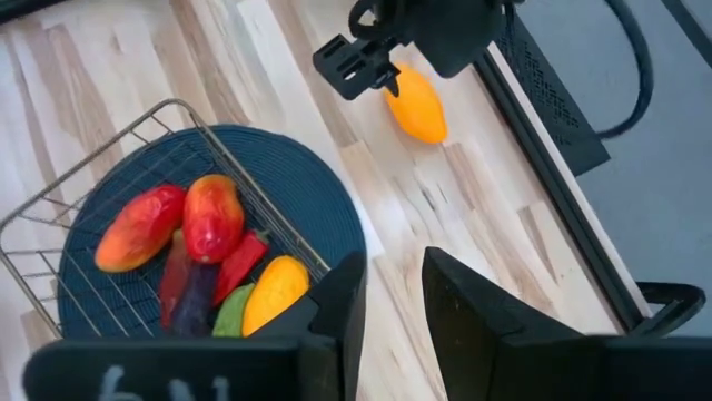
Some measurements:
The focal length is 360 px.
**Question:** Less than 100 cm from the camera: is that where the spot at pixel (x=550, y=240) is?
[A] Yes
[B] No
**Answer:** [A] Yes

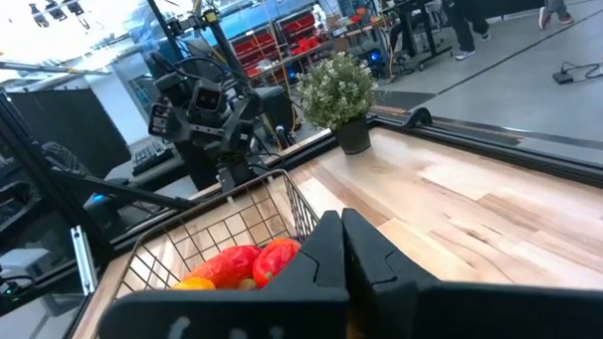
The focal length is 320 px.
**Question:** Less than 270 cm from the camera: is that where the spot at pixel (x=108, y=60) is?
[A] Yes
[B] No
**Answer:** [B] No

